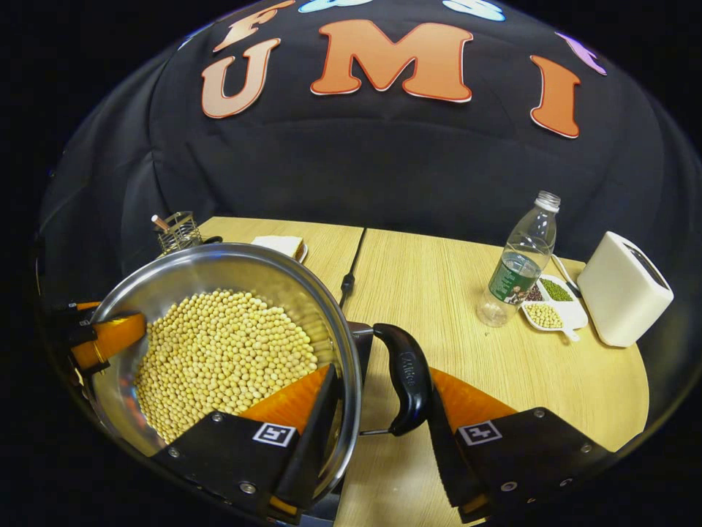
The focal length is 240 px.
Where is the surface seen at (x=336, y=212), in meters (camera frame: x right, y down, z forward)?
(-0.042, -0.155, 0.624)

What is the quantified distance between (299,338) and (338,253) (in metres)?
0.29

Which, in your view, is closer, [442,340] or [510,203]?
[442,340]

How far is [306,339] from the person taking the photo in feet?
0.62

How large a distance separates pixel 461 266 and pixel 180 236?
2.019 feet

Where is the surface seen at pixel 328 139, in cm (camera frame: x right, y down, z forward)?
(-6.1, -33.7, 49.4)

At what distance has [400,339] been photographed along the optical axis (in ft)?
0.46

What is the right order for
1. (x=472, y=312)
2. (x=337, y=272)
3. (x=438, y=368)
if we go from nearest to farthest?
1. (x=438, y=368)
2. (x=472, y=312)
3. (x=337, y=272)

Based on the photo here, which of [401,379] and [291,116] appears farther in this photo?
[291,116]

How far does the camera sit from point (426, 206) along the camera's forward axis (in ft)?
1.83

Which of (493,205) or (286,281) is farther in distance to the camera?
(493,205)

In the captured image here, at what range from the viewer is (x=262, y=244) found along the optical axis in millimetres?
410

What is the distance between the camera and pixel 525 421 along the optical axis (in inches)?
1.94

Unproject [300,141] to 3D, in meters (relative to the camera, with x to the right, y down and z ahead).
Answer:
(-0.133, -0.342, 0.506)

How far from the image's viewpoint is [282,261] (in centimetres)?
19.3

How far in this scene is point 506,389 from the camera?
209 mm

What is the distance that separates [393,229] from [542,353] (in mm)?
487

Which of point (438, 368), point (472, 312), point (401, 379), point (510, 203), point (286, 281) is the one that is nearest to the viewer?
point (401, 379)

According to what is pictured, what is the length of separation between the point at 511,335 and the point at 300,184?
1.988 ft

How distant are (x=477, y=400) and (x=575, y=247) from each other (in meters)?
0.78

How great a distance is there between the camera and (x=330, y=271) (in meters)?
0.41

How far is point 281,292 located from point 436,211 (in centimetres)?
48.5

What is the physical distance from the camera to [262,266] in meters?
0.20
